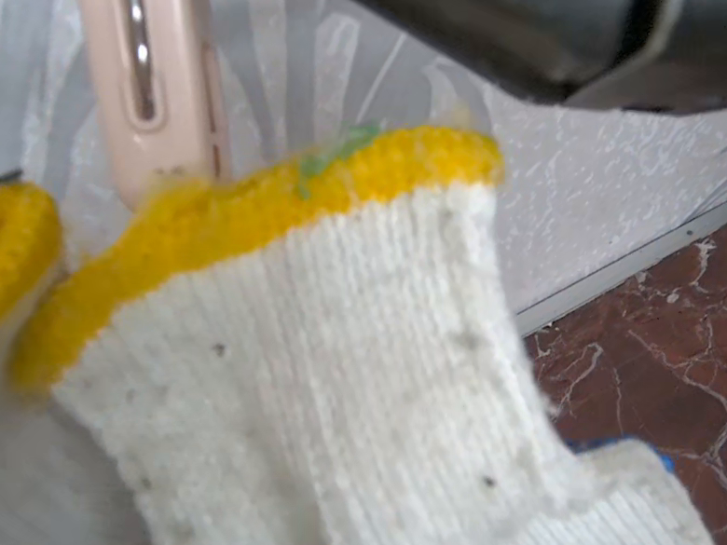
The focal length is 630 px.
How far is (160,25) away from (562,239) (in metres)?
0.48

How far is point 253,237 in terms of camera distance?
0.285 ft

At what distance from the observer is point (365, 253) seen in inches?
3.43

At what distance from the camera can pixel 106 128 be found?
0.285 feet

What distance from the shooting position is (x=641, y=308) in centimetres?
50.0

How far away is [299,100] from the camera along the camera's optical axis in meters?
0.35

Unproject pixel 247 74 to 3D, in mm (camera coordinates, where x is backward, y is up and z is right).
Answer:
(-325, 93, -57)

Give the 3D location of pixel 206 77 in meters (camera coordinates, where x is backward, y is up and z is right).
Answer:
(-0.090, 0.025, -0.022)

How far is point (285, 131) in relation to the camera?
352 millimetres

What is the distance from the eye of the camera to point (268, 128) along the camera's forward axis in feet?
1.14

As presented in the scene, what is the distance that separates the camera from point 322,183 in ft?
0.28

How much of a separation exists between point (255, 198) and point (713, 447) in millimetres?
428

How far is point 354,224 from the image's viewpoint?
0.284ft

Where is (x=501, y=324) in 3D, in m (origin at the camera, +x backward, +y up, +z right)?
(-0.089, -0.007, 0.020)
